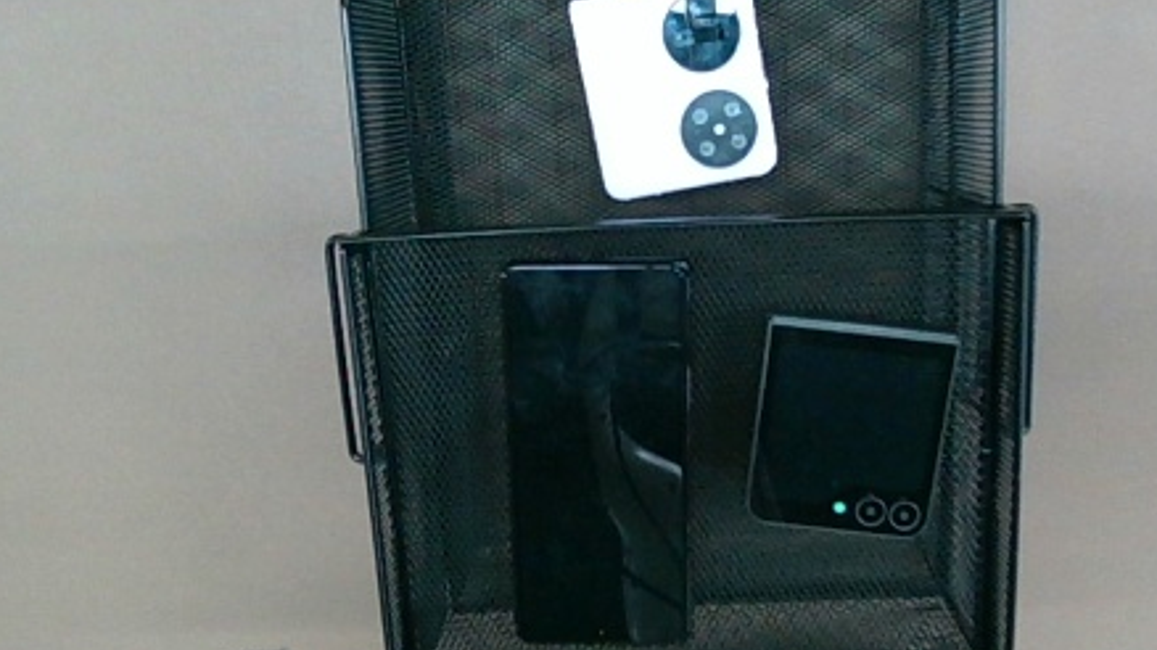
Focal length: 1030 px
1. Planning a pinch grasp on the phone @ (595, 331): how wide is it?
I'd estimate 68 millimetres.
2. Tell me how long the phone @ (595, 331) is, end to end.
Approximately 154 millimetres.
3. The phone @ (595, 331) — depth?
Depth: 387 millimetres.
